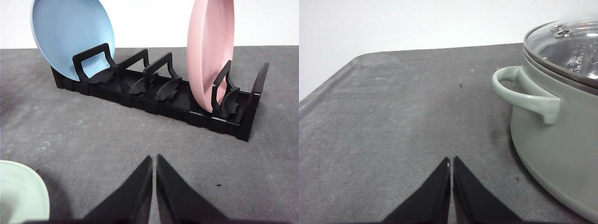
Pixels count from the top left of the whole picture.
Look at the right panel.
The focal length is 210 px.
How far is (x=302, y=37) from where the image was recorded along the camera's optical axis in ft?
2.337

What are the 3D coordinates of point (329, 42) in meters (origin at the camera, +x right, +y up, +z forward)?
(-0.424, 0.235, 0.721)

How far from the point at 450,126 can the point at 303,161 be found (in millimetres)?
223

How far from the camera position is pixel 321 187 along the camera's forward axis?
0.268m

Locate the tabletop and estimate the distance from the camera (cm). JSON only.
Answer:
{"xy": [392, 117], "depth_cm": 39.0}

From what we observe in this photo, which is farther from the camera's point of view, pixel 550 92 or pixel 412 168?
pixel 412 168

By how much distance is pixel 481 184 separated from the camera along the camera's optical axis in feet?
0.306

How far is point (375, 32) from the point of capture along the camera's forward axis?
0.701 m

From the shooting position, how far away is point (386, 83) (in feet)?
1.705

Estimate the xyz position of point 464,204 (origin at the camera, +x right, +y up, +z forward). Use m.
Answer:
(0.004, -0.034, 0.079)

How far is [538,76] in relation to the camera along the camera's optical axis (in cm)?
18.3

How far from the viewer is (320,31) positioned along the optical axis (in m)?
0.704

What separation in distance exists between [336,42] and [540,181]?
0.761 m

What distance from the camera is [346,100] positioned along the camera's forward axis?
1.507 ft

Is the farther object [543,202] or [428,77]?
[428,77]

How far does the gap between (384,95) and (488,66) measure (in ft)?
0.903

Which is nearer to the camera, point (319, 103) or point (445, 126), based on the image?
point (445, 126)

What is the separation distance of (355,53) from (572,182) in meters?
0.758
